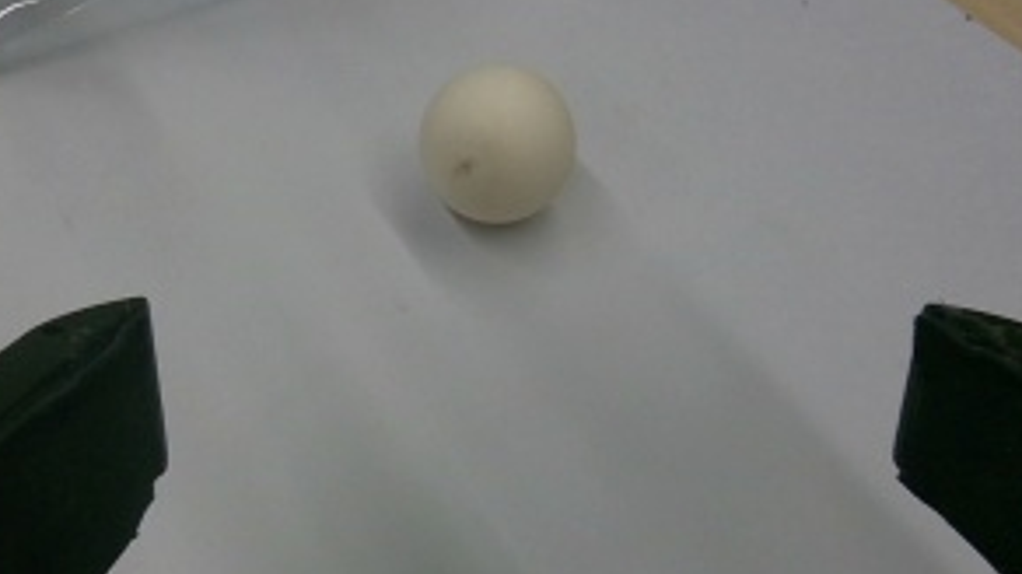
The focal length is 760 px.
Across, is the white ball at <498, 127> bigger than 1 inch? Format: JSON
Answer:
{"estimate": true}
